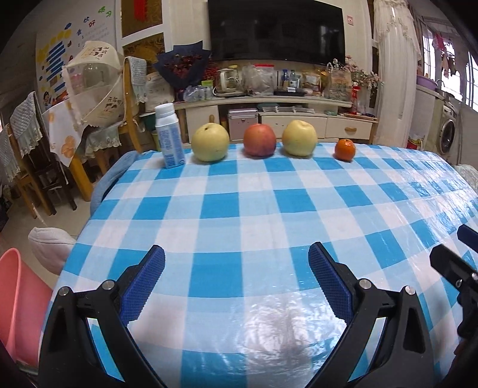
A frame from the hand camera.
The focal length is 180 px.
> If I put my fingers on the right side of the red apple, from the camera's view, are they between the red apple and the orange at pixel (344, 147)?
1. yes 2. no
1
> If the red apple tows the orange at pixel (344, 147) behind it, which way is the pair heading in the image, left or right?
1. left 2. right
1
